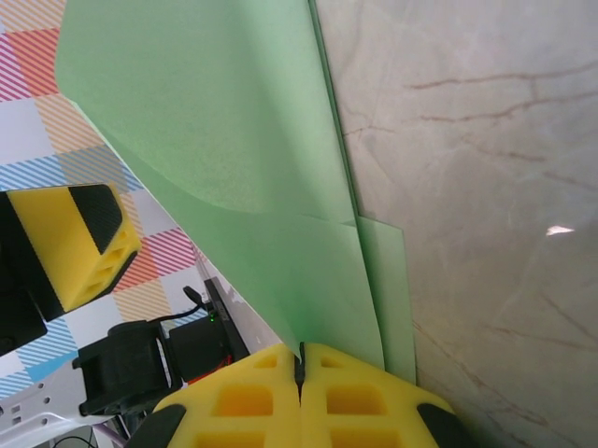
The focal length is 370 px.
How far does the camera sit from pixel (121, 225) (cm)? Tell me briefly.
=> Approximately 13.7 centimetres.
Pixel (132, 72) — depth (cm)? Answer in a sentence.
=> The camera is 8.0 centimetres from pixel (132, 72).
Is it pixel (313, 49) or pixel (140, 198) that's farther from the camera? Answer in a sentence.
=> The more distant is pixel (140, 198).
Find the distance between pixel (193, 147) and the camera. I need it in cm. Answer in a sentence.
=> That's 8.0 centimetres.
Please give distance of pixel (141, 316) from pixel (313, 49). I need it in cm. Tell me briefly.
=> roughly 72.9 centimetres
